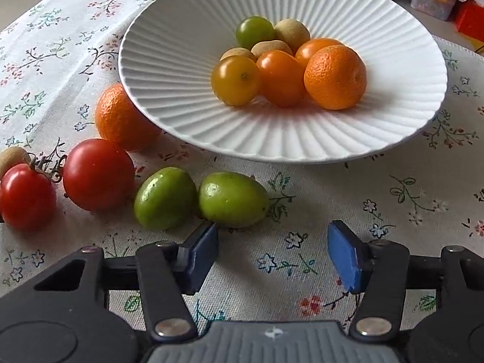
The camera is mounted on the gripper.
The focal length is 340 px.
Give the depth of the white ribbed plate relative to the camera. Answer: Depth: 210 mm.
Can I get the width of the small green fruit seen at <233, 200>? Answer: Approximately 33 mm.
Please tell me the depth of the small green fruit seen at <233, 200> as seen from the camera. Answer: It's roughly 152 mm from the lens.
